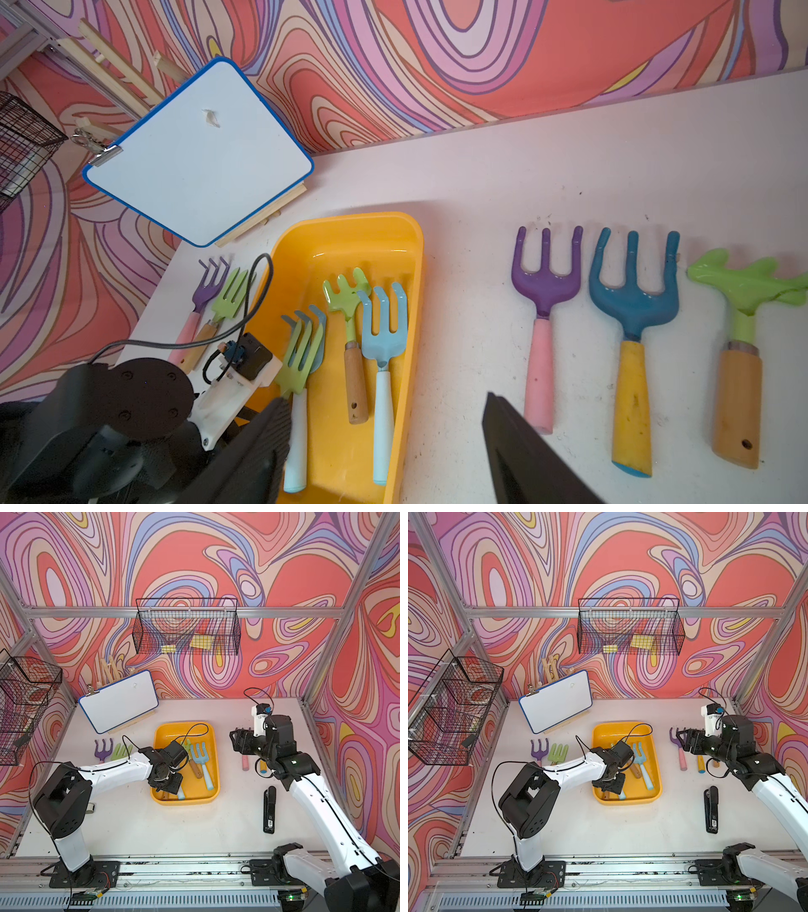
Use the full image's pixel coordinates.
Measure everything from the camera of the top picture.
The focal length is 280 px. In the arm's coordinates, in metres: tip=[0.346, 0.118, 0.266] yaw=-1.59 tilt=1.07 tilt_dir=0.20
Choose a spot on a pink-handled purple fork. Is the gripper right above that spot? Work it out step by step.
Pink-handled purple fork: at (542, 331)
Spot straight below the gripper: (480, 434)
Gap right in the image ≈ 0.079 m
Gap up in the image ≈ 0.089 m
Image right, in the arm's axes = (cos(yaw), sin(yaw)) = (cos(-1.59), sin(-1.59)) = (-0.019, -1.000)
Image up, in the arm's axes = (-sin(yaw), cos(yaw)) = (1.000, -0.019)
Move = gap right · image right + gap up · image up = 0.079 · (-0.019, -1.000) + 0.089 · (1.000, -0.019) = (0.087, -0.081) m
Goal = tip + move = (0.346, 0.118) + (0.087, -0.081) = (0.433, 0.037) m
Length of the move = √(0.087² + (-0.081)²) = 0.119 m
Lined up (within 0.02 m)? 0.119 ≥ 0.02, so no
